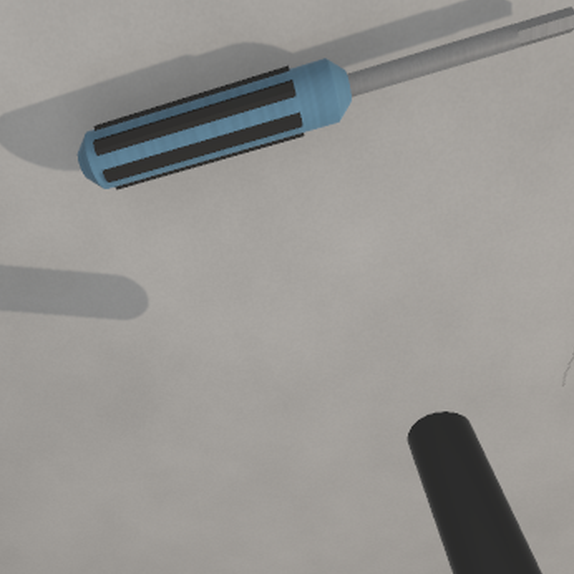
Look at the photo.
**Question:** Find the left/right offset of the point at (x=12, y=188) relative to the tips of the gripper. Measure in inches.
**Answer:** Left 1.6 inches.

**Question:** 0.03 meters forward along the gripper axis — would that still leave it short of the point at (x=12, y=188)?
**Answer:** Yes.

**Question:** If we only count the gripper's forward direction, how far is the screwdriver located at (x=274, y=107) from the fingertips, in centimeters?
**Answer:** 2.8 centimeters.

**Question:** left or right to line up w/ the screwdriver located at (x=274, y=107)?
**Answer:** Right.

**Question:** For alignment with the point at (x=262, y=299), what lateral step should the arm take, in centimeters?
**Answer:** Right 1.7 centimeters.

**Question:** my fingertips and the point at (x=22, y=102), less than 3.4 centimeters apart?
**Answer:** No.

